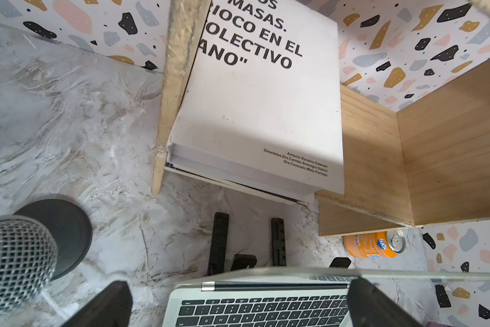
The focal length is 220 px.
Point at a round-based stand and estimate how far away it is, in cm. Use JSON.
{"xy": [60, 216], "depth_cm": 33.8}
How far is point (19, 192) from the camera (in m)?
0.341
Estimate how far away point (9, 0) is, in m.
0.380
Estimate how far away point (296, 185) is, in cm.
19.2
